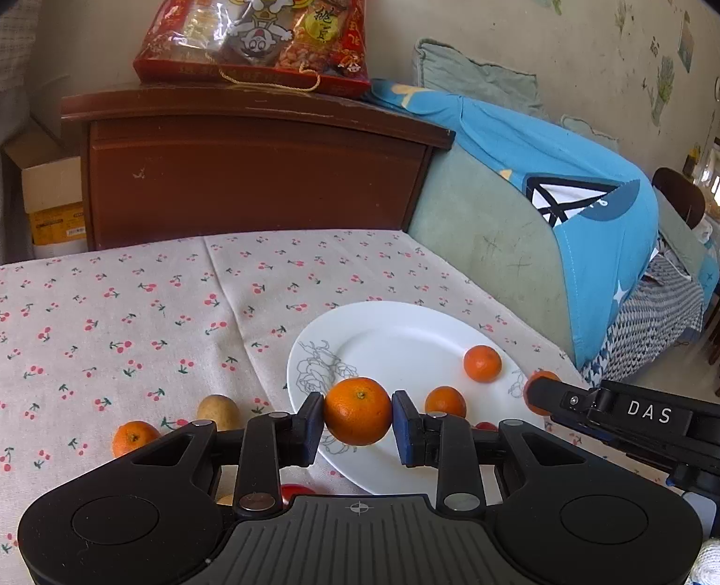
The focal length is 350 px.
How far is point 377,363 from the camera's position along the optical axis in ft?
0.891

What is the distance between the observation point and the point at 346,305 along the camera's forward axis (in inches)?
12.93

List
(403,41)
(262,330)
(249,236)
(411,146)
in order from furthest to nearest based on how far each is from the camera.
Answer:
(403,41) > (411,146) > (249,236) > (262,330)

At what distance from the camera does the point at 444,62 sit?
610 millimetres

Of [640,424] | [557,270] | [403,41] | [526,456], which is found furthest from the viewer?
[403,41]

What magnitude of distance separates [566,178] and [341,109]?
0.858 ft

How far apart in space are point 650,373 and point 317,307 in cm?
118.1

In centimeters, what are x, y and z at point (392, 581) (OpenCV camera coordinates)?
(0.5, 4.3, 3.9)

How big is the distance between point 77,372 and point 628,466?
0.468m

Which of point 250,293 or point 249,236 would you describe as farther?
point 249,236

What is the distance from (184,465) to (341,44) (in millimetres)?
614

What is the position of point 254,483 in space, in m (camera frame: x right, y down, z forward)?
(-0.023, 0.040, 0.064)

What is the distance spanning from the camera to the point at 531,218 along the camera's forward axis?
0.358m

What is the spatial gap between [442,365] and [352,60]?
1.672ft

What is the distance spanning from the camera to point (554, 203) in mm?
327

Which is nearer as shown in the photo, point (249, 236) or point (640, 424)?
point (640, 424)

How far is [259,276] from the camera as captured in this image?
32.9 centimetres

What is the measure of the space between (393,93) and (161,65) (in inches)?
16.07

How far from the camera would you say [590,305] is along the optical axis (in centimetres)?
30.4

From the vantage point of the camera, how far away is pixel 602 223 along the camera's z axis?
28.2 centimetres

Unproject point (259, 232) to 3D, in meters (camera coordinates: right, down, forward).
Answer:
(-0.127, -0.077, 0.424)

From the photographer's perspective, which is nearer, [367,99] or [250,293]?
[250,293]

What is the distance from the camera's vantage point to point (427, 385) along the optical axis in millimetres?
265
